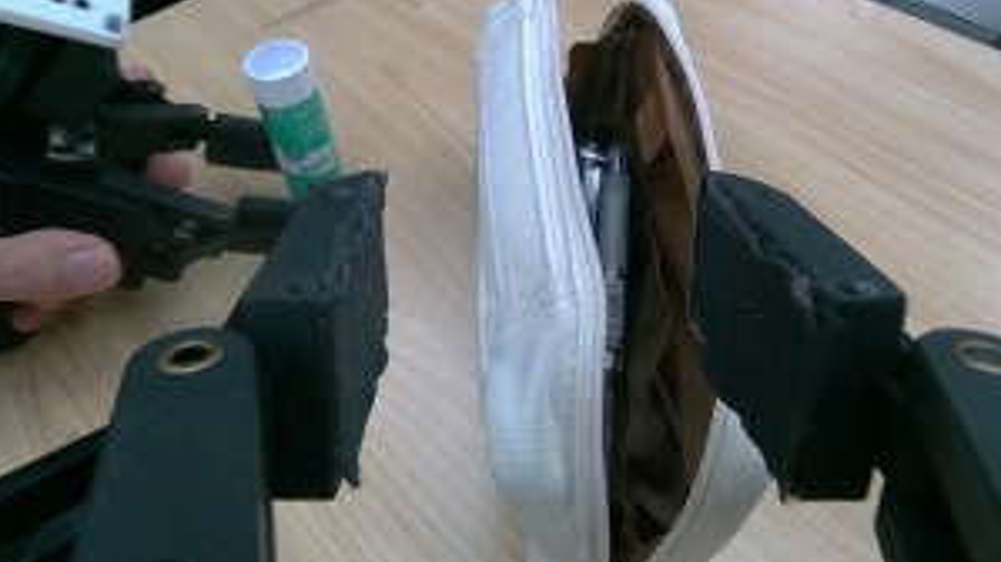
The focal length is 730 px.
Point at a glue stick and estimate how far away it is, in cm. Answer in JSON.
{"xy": [276, 68], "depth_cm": 27.3}
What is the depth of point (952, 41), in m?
0.404
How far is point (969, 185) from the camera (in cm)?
33.2
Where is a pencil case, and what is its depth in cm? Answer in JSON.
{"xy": [607, 533], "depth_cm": 17.0}
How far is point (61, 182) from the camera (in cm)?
24.1
